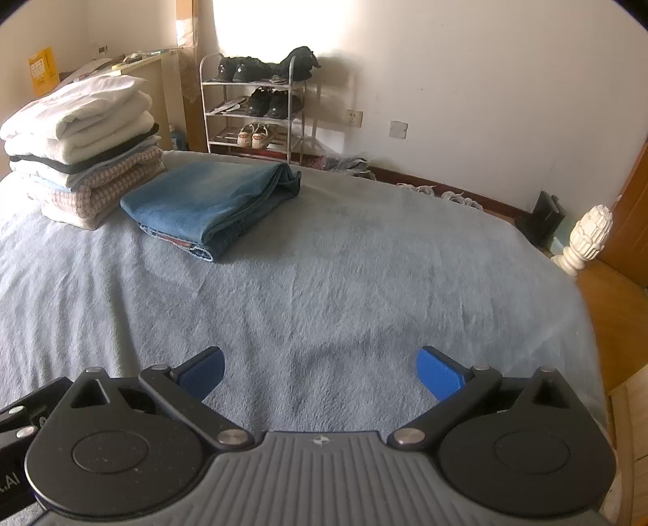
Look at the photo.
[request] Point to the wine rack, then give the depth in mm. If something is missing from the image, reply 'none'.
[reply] none
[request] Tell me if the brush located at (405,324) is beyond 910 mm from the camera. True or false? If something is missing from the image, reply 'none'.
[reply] none
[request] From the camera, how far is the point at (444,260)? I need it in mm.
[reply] Estimated at 431 mm.
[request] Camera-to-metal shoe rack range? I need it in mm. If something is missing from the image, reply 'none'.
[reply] The depth is 1200 mm.
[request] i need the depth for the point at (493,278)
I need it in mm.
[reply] Roughly 411 mm from the viewpoint.
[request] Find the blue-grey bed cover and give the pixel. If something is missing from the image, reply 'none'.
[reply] (364,263)
